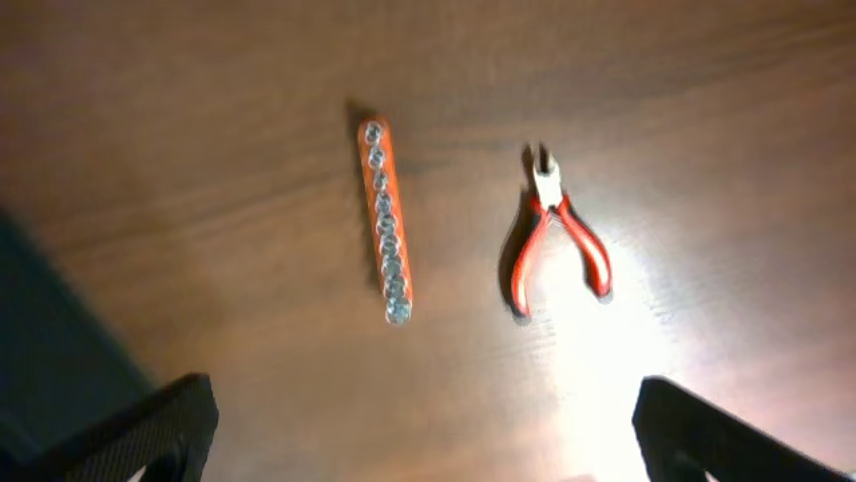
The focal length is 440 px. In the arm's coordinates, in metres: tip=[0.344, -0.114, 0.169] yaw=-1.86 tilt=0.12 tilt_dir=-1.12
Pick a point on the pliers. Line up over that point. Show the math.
Pliers: pixel (551, 201)
Spot straight below the gripper: (399, 195)
Gap right in the image ~ 0.095 m
Gap up in the image ~ -0.005 m
Image right, in the arm's axes = (cos(yaw), sin(yaw)) = (cos(-1.86), sin(-1.86)) = (-0.285, -0.958)
Image up, in the arm's axes = (-sin(yaw), cos(yaw)) = (0.958, -0.285)
Move = gap right * image right + gap up * image up = 0.095 * (-0.285, -0.958) + (-0.005) * (0.958, -0.285) = (-0.032, -0.090) m
Target = tip + move = (0.344, -0.114) + (-0.032, -0.090) = (0.312, -0.204) m
Length of the move = sqrt((-0.032)**2 + (-0.090)**2) = 0.096 m
Already lined up (within 0.02 m)? 0.096 >= 0.02, so no
